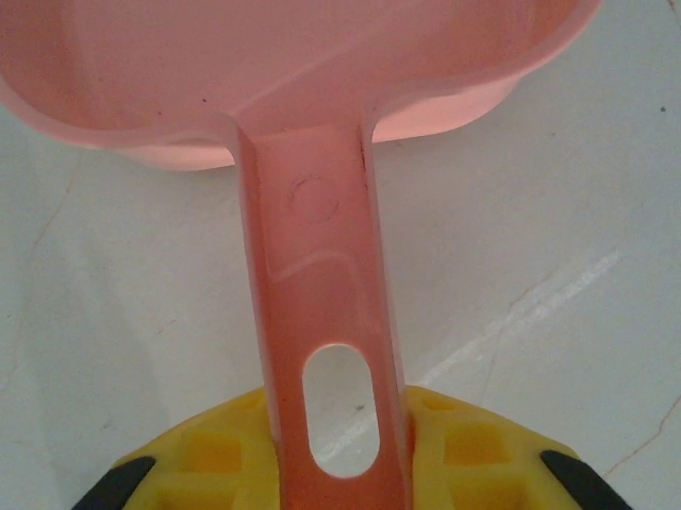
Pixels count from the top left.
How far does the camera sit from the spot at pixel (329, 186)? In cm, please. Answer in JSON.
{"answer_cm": 8.3}
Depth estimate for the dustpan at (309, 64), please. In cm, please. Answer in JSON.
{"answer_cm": 12.3}
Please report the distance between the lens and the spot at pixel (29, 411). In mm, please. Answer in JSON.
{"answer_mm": 137}
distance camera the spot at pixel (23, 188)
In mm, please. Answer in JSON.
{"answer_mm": 129}
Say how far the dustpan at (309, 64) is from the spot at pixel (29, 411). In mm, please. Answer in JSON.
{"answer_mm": 144}
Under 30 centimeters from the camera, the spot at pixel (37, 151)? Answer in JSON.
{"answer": true}
